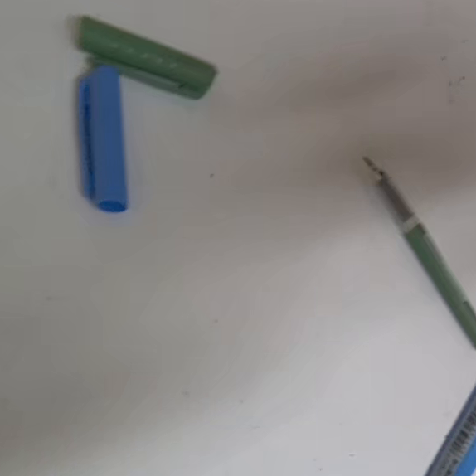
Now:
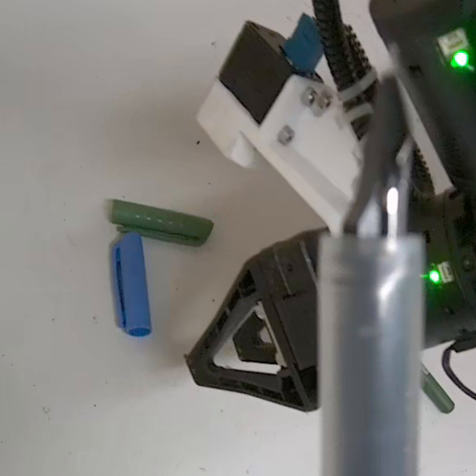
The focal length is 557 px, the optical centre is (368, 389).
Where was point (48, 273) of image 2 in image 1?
out of view
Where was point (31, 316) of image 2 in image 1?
out of view
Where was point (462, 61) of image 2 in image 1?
moved
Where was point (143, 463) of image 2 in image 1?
[111, 381]
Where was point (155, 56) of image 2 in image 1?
out of view
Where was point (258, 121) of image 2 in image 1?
moved
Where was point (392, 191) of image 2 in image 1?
moved
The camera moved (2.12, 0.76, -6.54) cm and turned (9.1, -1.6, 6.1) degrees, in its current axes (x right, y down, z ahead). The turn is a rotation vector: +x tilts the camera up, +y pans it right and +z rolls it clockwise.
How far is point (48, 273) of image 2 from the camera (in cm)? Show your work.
Same point in image 1: out of view, so can't triangulate
Depth ≈ 30.6 cm
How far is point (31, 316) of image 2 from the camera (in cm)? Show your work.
Same point in image 1: out of view, so can't triangulate
Depth ≈ 29.5 cm
